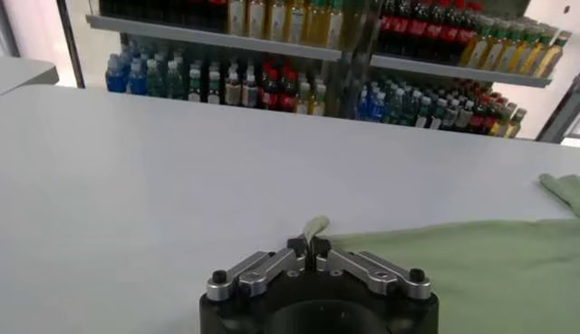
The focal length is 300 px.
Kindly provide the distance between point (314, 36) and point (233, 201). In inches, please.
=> 39.4 inches
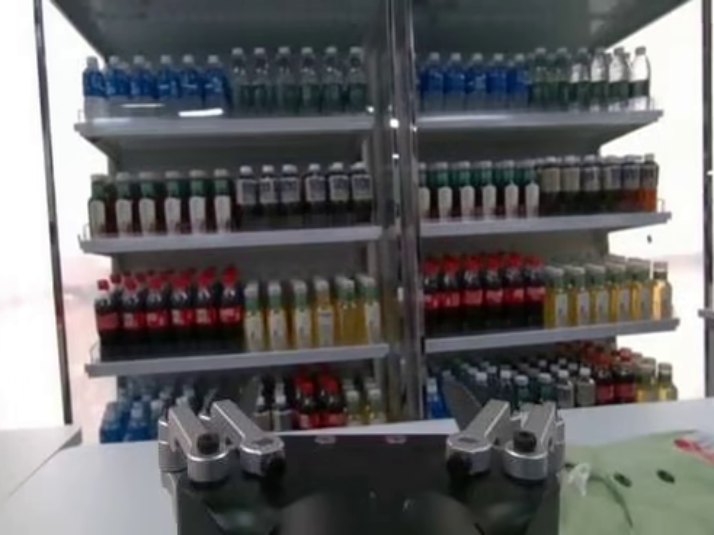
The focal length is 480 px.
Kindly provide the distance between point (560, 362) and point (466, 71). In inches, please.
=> 39.8 inches
